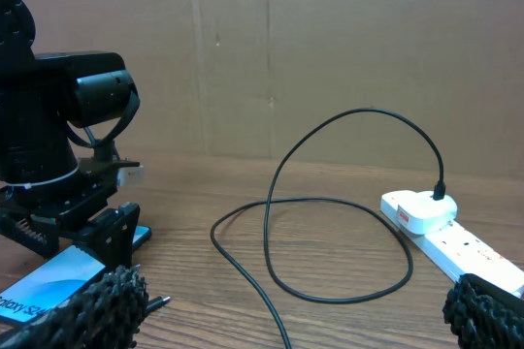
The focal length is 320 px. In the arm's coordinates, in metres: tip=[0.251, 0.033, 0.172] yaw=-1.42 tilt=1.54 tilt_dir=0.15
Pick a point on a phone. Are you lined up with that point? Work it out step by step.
Phone: at (45, 292)
Where the gripper would land, going straight down: below the picture
Error right in the picture ≈ -0.263 m
Error up in the picture ≈ 0.159 m
Picture right, in the arm's axes = (cos(yaw), sin(yaw)) = (cos(-1.42), sin(-1.42)) = (0.150, -0.989)
Picture up, in the arm's axes = (-sin(yaw), cos(yaw)) = (0.989, 0.150)
Move = error right · picture right + error up · picture up = -0.263 · (0.150, -0.989) + 0.159 · (0.989, 0.150) = (0.118, 0.284) m
Target = tip + move = (0.251, 0.033) + (0.118, 0.284) = (0.369, 0.317) m
Length of the move = √(0.118² + 0.284²) = 0.308 m
Lined up (within 0.02 m)? 0.308 ≥ 0.02, so no
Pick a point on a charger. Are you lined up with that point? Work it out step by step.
Charger: at (426, 212)
Where the gripper would land, going straight down: below the picture
Error right in the picture ≈ 0.146 m
Error up in the picture ≈ 0.247 m
Picture right, in the arm's axes = (cos(yaw), sin(yaw)) = (cos(-1.42), sin(-1.42)) = (0.150, -0.989)
Picture up, in the arm's axes = (-sin(yaw), cos(yaw)) = (0.989, 0.150)
Move = error right · picture right + error up · picture up = 0.146 · (0.150, -0.989) + 0.247 · (0.989, 0.150) = (0.266, -0.107) m
Target = tip + move = (0.251, 0.033) + (0.266, -0.107) = (0.517, -0.074) m
Length of the move = √(0.266² + (-0.107)²) = 0.287 m
Lined up (within 0.02 m)? 0.287 ≥ 0.02, so no
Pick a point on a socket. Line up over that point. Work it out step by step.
Socket: at (462, 246)
Where the gripper would land, going straight down: below the picture
Error right in the picture ≈ 0.180 m
Error up in the picture ≈ 0.215 m
Picture right, in the arm's axes = (cos(yaw), sin(yaw)) = (cos(-1.42), sin(-1.42)) = (0.150, -0.989)
Picture up, in the arm's axes = (-sin(yaw), cos(yaw)) = (0.989, 0.150)
Move = error right · picture right + error up · picture up = 0.180 · (0.150, -0.989) + 0.215 · (0.989, 0.150) = (0.240, -0.146) m
Target = tip + move = (0.251, 0.033) + (0.240, -0.146) = (0.491, -0.113) m
Length of the move = √(0.240² + (-0.146)²) = 0.281 m
Lined up before the move (within 0.02 m)? 0.281 ≥ 0.02, so no
